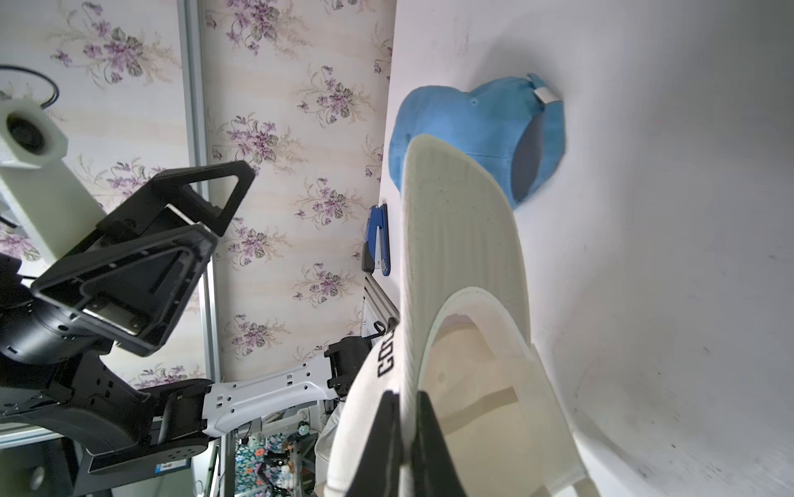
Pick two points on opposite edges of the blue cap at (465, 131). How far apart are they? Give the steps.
Physical size ≈ 16.6 cm
Endpoints: (396, 121), (564, 147)
Apparent size = √((564 - 396)² + (147 - 121)²) = 170 px
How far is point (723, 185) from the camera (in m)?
0.16
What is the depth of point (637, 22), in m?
0.20
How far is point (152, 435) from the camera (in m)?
0.39
